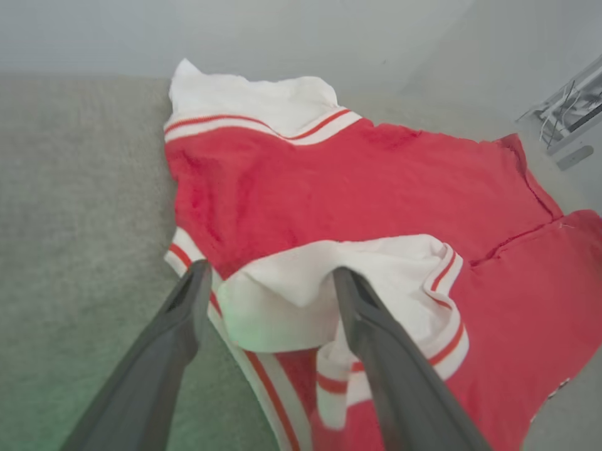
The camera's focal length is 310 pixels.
Input: Need depth of the spot at [135, 327] from the camera. [inches] Return JSON.
Output: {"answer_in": 5.1}
Input: Need depth of the spot at [254, 369] from the camera. [inches] Return JSON.
Output: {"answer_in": 5.6}
Input: Need depth of the spot at [261, 208] from the camera. [inches] Return JSON.
Output: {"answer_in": 7.6}
Input: Need depth of the spot at [236, 84] from the camera. [inches] Return JSON.
Output: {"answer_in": 10.1}
Input: Need depth of the spot at [61, 181] from the camera. [inches] Return JSON.
Output: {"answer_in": 6.1}
Input: Need depth of the spot at [267, 187] from the camera. [inches] Return JSON.
Output: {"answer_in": 8.1}
Input: How far away does the spot at [57, 150] sit from the point where this was shot? [inches] Return JSON.
Output: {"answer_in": 6.5}
Input: Please estimate how far the spot at [236, 84] lies from the spot at [254, 369]. [inches] Return JSON.
Output: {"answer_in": 8.8}
